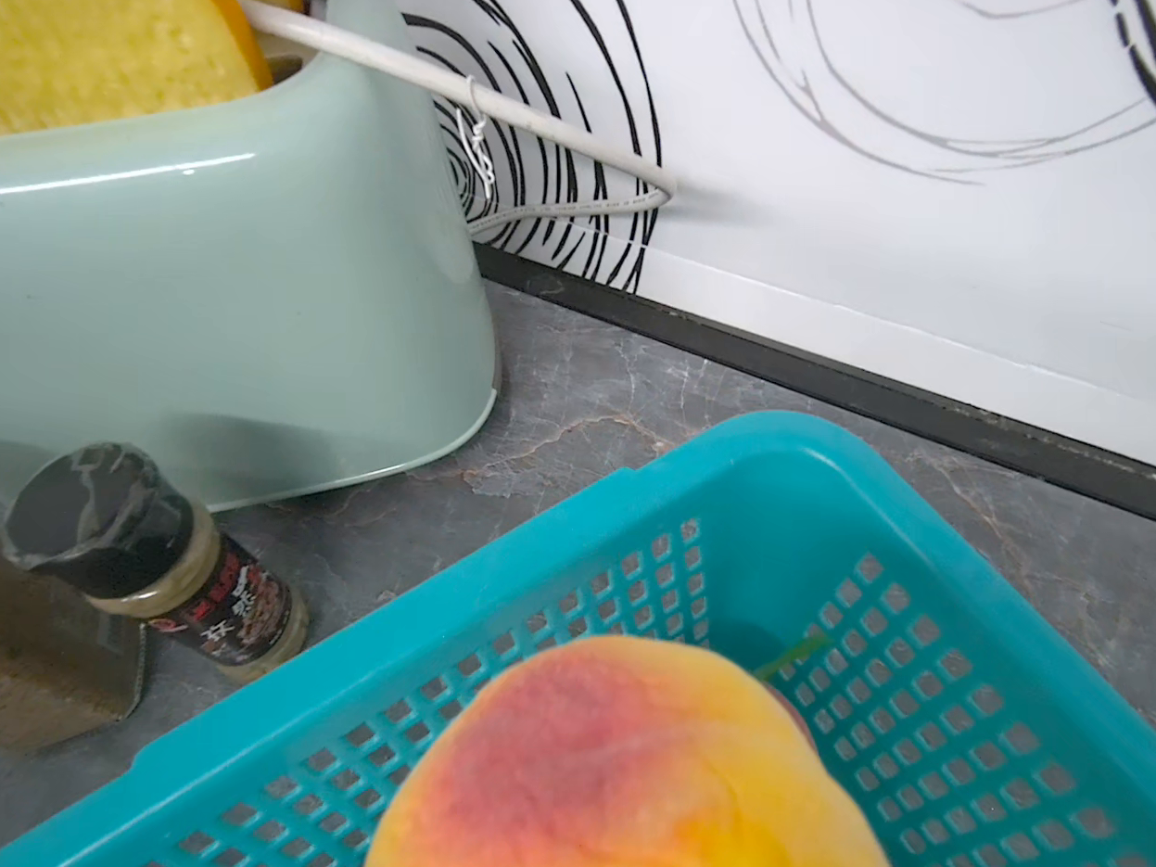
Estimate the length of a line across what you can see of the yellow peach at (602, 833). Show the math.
True size ≈ 5.6 cm
Edges: (376, 833), (872, 833)
Apparent size = 872 − 376 = 496 px
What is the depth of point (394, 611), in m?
0.16
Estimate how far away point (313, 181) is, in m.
0.19
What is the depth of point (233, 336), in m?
0.22
